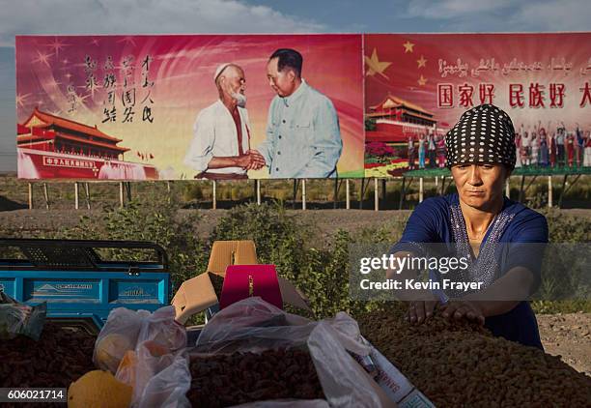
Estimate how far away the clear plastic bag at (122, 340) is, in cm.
178.4
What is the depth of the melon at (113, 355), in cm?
174.8
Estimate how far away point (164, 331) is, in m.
1.833
